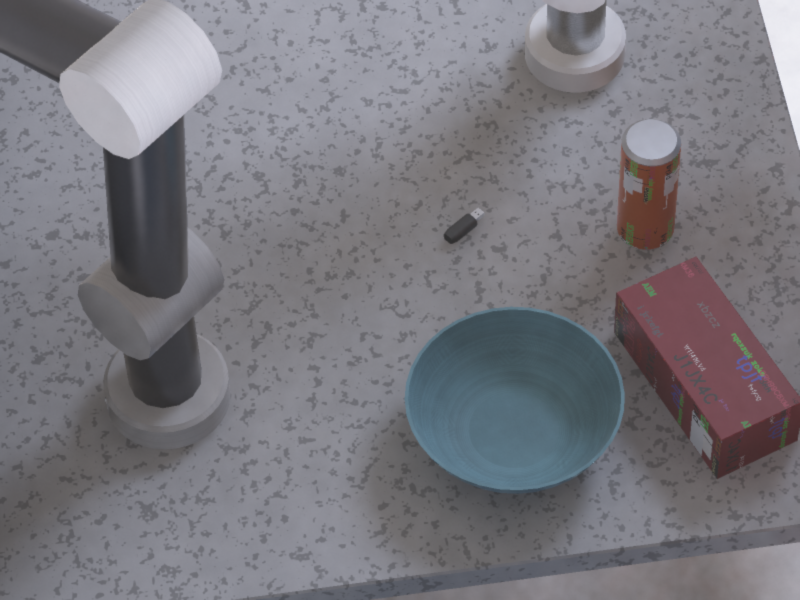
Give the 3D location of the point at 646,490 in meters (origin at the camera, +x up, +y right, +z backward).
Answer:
(-0.166, 0.214, -2.628)

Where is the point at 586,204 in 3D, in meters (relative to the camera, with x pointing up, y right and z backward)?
(0.089, 0.173, -2.810)

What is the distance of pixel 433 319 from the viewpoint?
273.9cm

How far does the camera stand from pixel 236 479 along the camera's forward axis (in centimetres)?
264.5

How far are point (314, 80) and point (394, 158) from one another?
0.124m

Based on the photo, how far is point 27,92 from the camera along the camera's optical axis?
2905 mm

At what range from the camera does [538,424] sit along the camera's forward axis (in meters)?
2.665

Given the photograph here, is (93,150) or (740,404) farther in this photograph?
(93,150)

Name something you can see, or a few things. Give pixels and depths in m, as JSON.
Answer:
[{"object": "plug", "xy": [463, 226], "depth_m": 2.783}, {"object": "box", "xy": [707, 367], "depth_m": 2.625}]

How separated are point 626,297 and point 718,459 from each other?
170mm

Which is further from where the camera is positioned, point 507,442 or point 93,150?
point 93,150

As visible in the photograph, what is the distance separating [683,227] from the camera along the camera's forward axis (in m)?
2.792

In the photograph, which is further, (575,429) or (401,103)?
(401,103)

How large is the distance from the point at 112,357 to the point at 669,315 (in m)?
0.494

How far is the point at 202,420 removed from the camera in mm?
2644

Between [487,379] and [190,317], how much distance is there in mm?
293

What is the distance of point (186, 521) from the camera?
2.621 meters

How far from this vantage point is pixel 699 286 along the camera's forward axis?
8.776 ft
